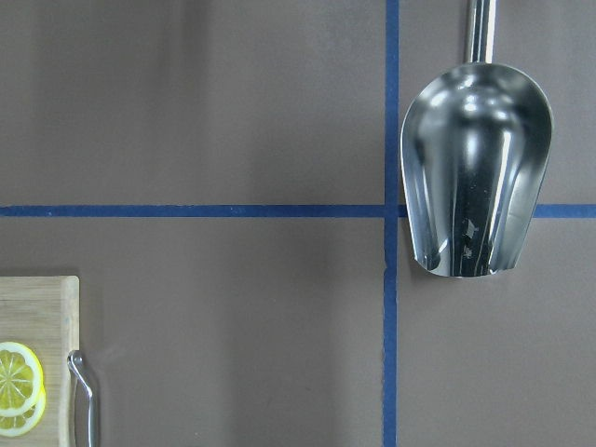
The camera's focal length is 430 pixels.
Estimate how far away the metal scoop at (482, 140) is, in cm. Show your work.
Real span: about 9.8 cm
Edges: (401, 127), (549, 151)
Span in pixels = sqrt((549 - 401)^2 + (151 - 127)^2) = 150 px
Depth = focal length * real span / span in pixels = 430 * 9.8 / 150 = 28.1 cm
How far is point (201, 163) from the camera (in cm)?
35.7
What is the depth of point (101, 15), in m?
0.375
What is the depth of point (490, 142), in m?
0.295
